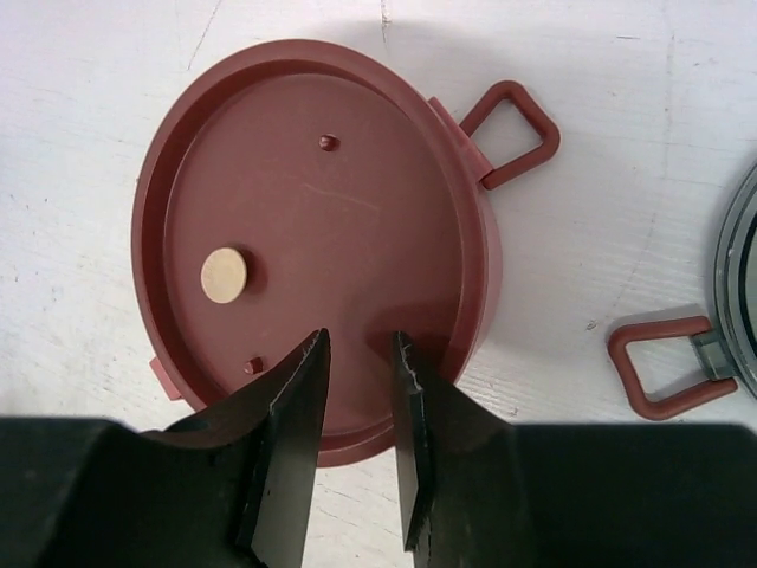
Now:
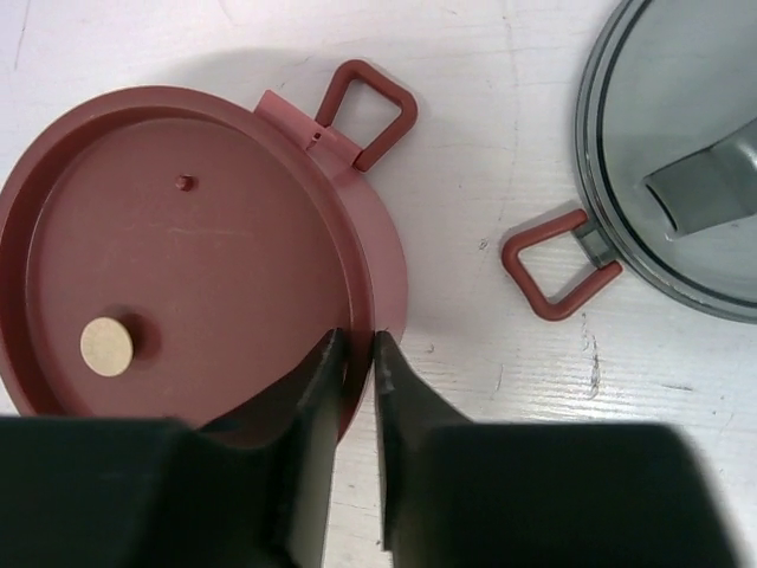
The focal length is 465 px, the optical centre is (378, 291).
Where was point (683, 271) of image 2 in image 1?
out of view
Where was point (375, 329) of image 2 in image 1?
moved
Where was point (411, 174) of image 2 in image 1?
[533, 241]
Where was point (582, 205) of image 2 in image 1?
[707, 312]
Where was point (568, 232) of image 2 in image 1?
[686, 337]
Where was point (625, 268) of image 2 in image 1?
[740, 386]
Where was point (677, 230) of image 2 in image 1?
out of view
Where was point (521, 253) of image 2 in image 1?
[629, 345]
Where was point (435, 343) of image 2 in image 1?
[520, 408]
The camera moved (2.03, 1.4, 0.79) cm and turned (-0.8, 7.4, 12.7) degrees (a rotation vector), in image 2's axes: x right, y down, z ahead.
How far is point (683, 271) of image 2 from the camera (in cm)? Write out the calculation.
Same point in image 1: out of view, so can't triangulate
Depth by eye ≈ 16.4 cm
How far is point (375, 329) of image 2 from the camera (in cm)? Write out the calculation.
Same point in image 1: it moved, so can't triangulate
Depth by eye ≈ 14.5 cm
